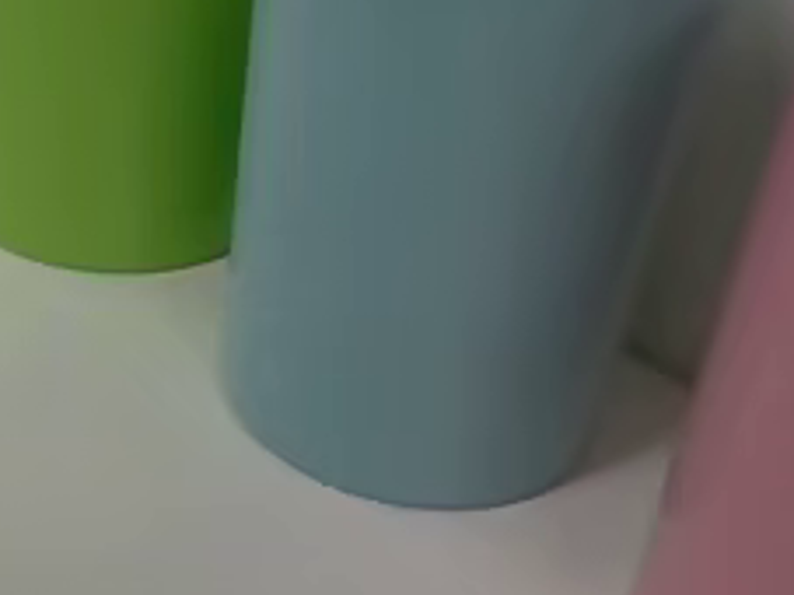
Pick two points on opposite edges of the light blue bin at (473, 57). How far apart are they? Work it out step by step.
Physical size ≈ 13.6 cm
Edges: (245, 116), (667, 149)
Size in the image = √((667 - 245)² + (149 - 116)²) = 423 px
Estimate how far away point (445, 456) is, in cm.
47.3
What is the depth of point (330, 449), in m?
0.49
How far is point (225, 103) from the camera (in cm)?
56.0
